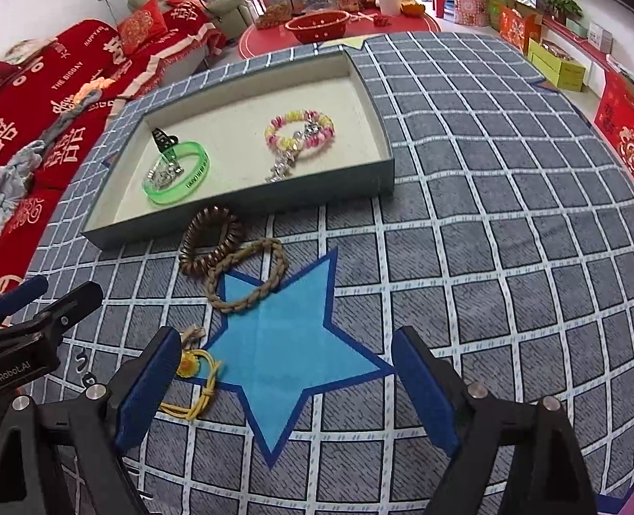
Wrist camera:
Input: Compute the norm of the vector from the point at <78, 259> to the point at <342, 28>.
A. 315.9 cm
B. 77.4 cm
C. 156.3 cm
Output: B
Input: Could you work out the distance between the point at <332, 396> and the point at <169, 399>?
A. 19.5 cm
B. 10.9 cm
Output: B
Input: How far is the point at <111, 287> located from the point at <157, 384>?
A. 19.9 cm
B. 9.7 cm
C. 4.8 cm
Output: A
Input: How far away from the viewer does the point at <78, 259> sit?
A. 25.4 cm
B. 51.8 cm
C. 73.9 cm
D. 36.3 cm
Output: A
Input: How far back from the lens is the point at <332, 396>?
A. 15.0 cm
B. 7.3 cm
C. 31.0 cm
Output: A
